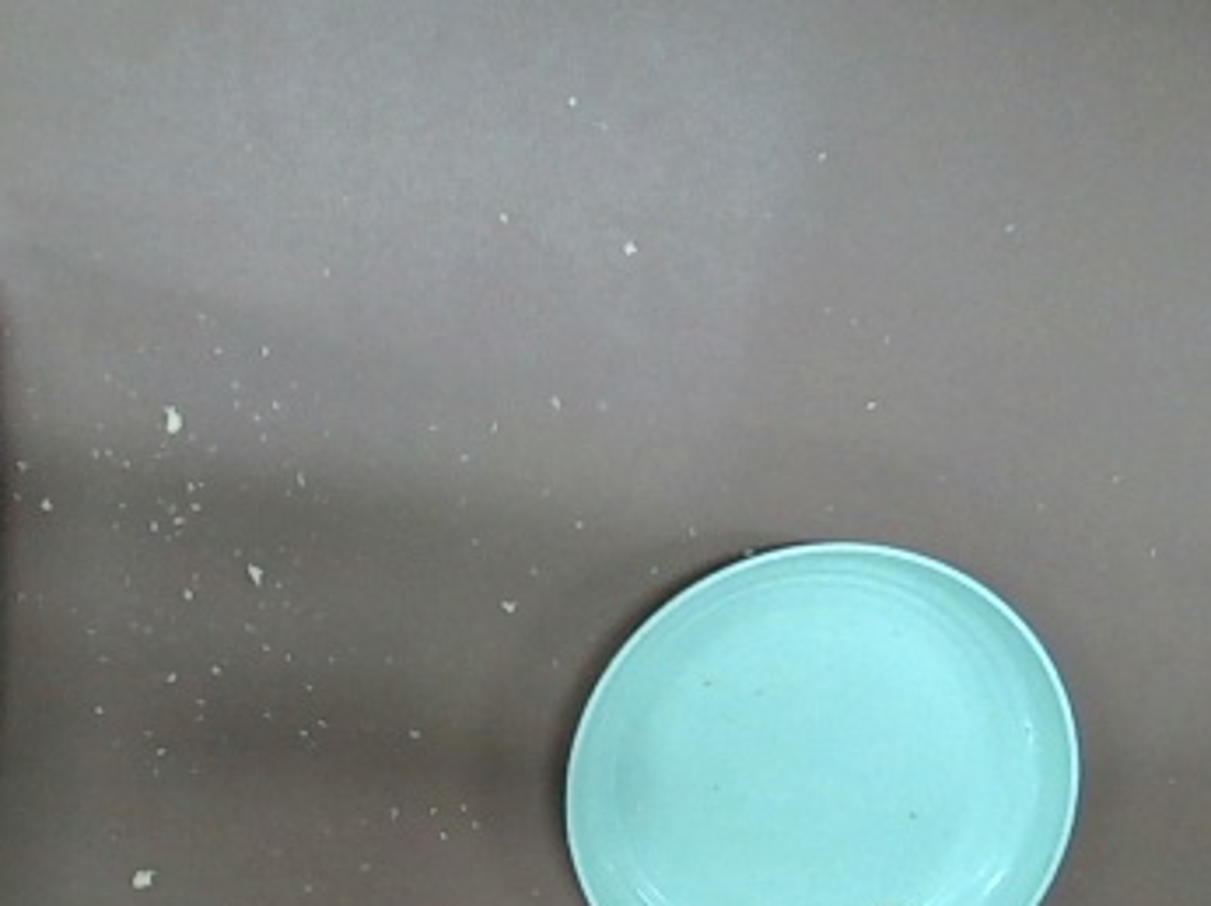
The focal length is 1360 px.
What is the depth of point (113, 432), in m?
0.51
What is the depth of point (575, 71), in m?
0.49
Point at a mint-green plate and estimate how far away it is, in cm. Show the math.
Location: (827, 760)
Opposite edges: (568, 787), (1076, 787)
Apparent size = 1076 − 568 = 508 px
True size ≈ 19.8 cm
Depth = focal length × true size / apparent size = 1360 × 19.8 / 508 = 53.0 cm
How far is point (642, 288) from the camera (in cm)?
50.3
